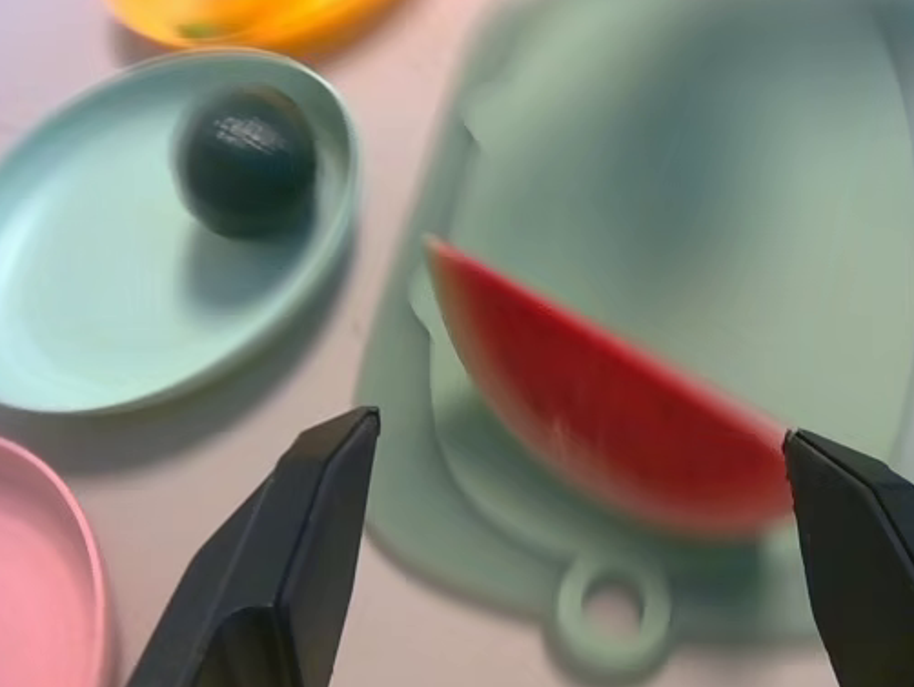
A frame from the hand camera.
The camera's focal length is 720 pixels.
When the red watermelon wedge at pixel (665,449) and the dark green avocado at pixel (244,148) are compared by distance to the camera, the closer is the red watermelon wedge.
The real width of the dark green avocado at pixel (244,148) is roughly 5.7 centimetres.
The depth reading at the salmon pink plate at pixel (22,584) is 25.7 centimetres.
